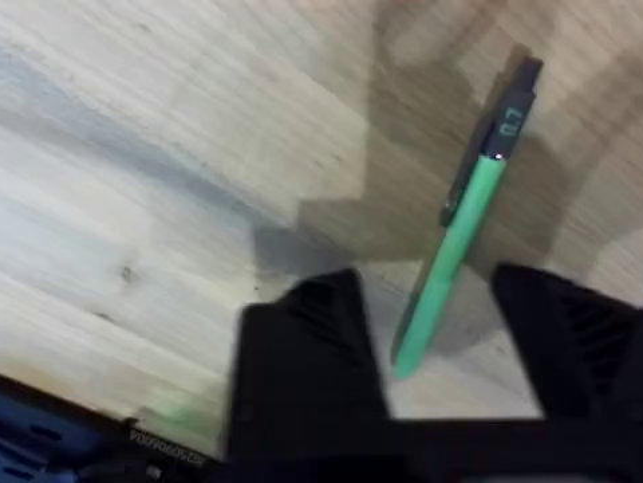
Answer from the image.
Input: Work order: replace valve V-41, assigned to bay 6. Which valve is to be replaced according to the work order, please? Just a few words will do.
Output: Valve V-41
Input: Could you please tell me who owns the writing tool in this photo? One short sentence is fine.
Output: I'm afraid the photo can't tell me who owns it.
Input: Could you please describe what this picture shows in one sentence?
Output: A green and black pen lies on a light wooden surface between the dark jaws of a gripper, with shadows falling across the wood.
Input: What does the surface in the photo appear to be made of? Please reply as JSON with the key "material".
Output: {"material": "wood"}
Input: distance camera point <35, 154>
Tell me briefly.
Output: It's roughly 6.8 inches from the lens.
